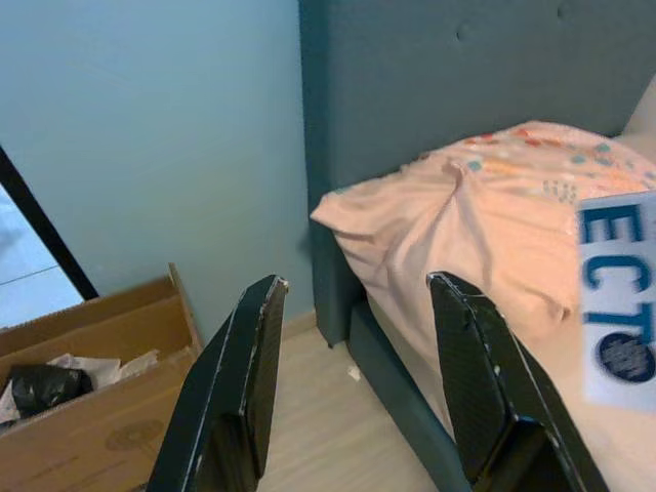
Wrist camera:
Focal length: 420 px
Q1. what's the gap in depth from the spot at x=274, y=338 to the spot at x=95, y=444
Report lengths in centimetres. Roughly is fine.
A1. 54 centimeters

